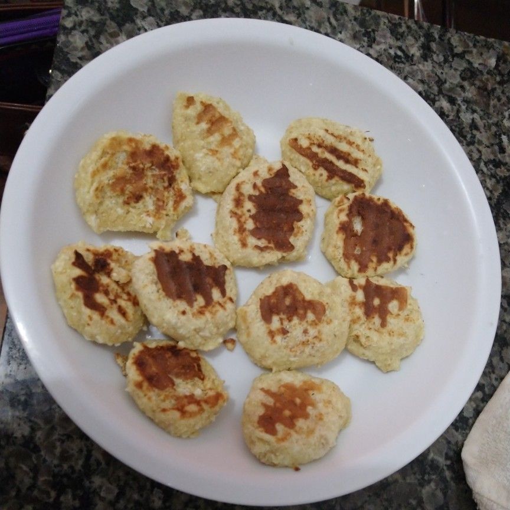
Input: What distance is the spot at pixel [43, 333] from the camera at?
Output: Roughly 35.3 centimeters.
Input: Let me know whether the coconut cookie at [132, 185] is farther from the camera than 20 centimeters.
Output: Yes.
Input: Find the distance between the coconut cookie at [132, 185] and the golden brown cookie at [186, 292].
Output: Roughly 6.4 centimeters.
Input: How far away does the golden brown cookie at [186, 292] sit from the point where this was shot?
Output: Roughly 39.0 centimeters.
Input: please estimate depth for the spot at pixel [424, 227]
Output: Roughly 45.3 centimeters.
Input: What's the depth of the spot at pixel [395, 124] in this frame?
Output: Roughly 44.7 centimeters.
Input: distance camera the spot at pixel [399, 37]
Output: Roughly 48.4 centimeters.
